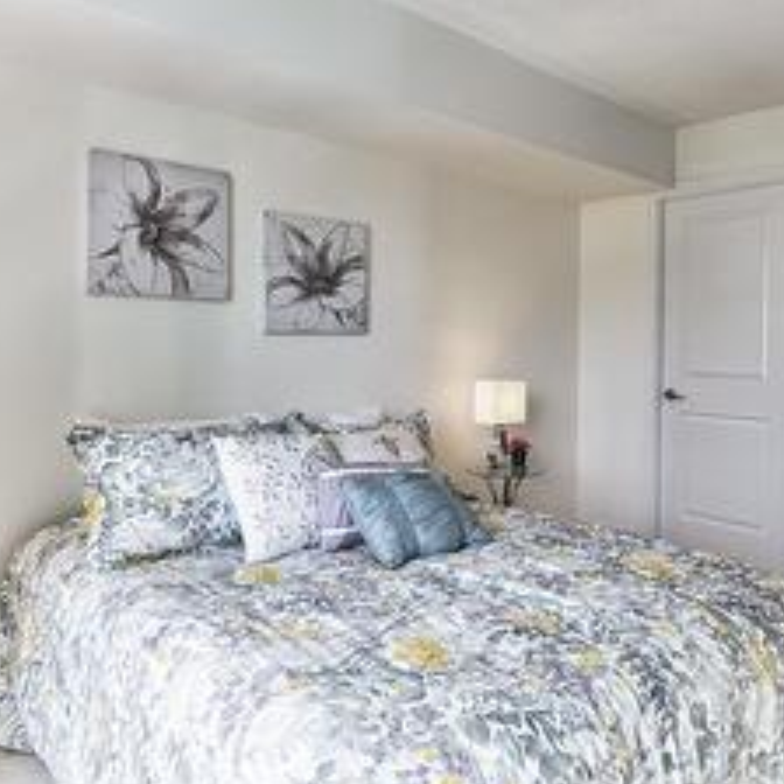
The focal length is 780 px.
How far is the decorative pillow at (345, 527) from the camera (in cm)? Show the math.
Edge pixels: (319, 471), (424, 471)
True size ~ 30.9 cm
Size in the image = 424 - 319 = 105 px
Depth = focal length * true size / size in the image = 780 * 30.9 / 105 = 229.5 cm
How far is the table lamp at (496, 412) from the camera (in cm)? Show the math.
Edge pixels: (504, 378), (504, 446)
True size ~ 32.3 cm
Size in the image = 446 - 378 = 68 px
Depth = focal length * true size / size in the image = 780 * 32.3 / 68 = 370.5 cm
